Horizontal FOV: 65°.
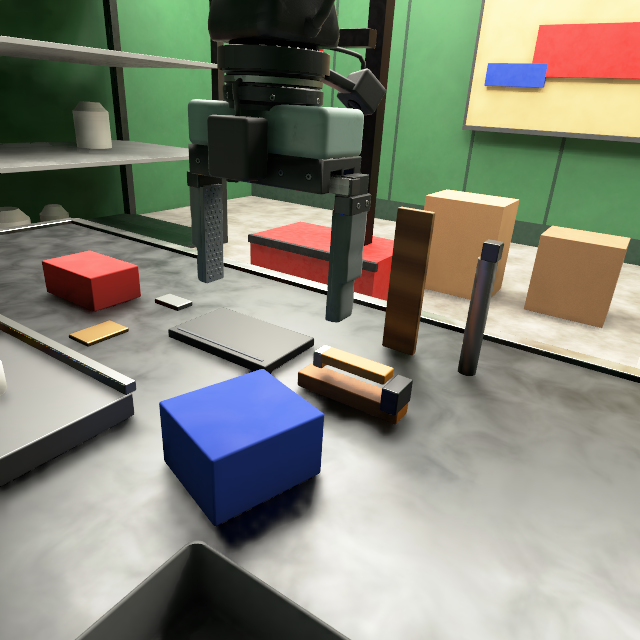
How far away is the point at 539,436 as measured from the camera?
1.593 ft

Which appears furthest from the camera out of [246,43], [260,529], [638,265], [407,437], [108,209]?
[108,209]

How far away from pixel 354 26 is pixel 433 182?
1.763m

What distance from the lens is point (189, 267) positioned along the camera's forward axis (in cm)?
90.8

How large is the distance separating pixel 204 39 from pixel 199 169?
574.2cm

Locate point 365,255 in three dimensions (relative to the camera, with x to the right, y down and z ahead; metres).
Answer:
(0.262, -0.371, 2.872)

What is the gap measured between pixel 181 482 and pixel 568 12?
4859 mm

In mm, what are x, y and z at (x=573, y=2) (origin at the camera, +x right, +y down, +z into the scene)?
(1992, -2495, 3923)

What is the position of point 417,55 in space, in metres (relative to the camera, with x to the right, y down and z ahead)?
(0.937, -2.541, 4.797)

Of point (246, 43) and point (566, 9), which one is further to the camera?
point (566, 9)

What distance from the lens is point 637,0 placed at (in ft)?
12.168

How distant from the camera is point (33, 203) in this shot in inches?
165.44

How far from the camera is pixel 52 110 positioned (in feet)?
13.565

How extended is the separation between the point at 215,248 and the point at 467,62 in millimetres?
4986

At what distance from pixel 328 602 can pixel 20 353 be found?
16.38 inches

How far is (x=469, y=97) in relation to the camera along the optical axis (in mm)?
4544

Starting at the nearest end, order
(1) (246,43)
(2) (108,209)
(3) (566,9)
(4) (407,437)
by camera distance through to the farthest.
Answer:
(1) (246,43) < (4) (407,437) < (3) (566,9) < (2) (108,209)

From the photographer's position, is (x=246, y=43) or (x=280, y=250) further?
(x=280, y=250)

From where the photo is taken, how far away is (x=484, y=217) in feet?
10.041

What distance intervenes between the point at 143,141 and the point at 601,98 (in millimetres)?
4106

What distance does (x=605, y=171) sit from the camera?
4.240m

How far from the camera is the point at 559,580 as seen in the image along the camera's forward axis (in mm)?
336

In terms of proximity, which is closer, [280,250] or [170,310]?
[170,310]
